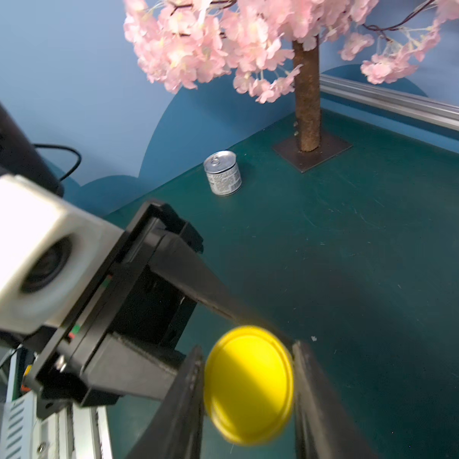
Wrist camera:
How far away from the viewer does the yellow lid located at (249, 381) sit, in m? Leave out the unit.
0.09

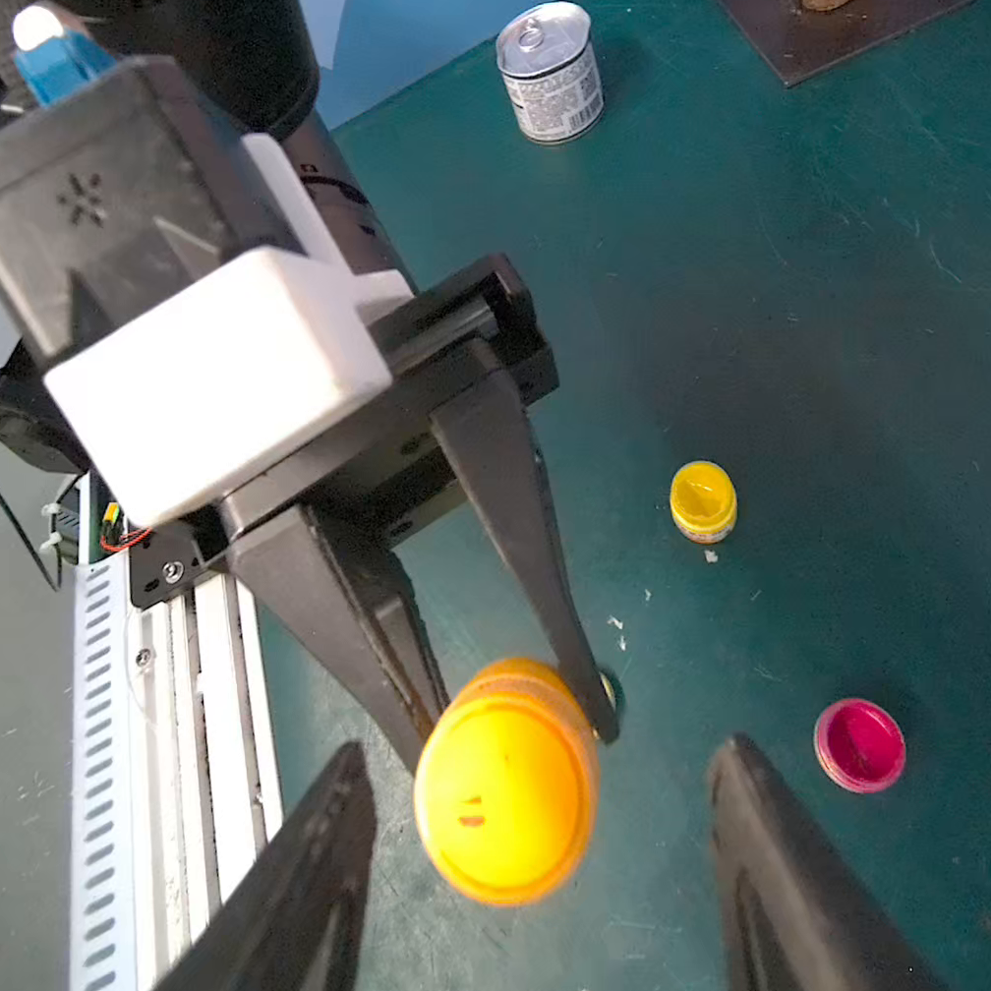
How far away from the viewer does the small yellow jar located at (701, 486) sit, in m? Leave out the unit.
0.35

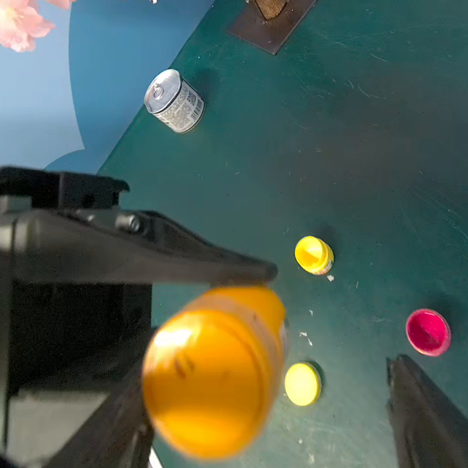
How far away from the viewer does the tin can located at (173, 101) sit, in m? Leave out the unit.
0.51

